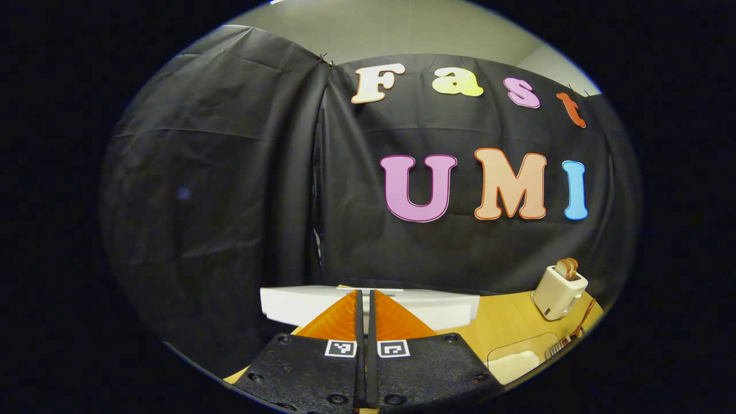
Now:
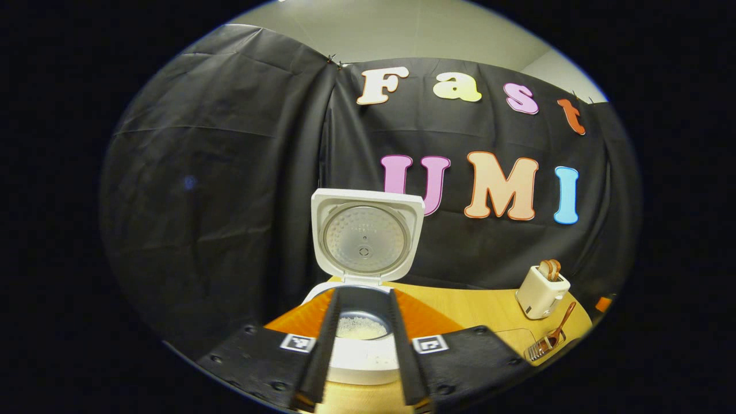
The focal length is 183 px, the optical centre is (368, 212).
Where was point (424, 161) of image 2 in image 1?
[428, 160]
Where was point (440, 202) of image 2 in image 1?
[447, 205]
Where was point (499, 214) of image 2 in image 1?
[510, 214]
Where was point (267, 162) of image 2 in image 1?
[255, 166]
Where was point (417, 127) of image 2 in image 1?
[418, 124]
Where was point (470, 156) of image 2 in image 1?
[478, 153]
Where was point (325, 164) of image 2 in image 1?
[320, 168]
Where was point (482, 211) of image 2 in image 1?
[493, 212]
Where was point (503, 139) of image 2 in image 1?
[509, 134]
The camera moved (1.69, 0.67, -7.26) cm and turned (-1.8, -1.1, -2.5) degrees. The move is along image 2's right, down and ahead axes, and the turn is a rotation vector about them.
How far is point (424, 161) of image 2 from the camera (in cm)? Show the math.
In image 1: (428, 160)
Lens distortion: too large to triangulate
Depth ≈ 71.4 cm
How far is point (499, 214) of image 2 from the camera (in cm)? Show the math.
In image 1: (510, 214)
Lens distortion: too large to triangulate
Depth ≈ 59.3 cm
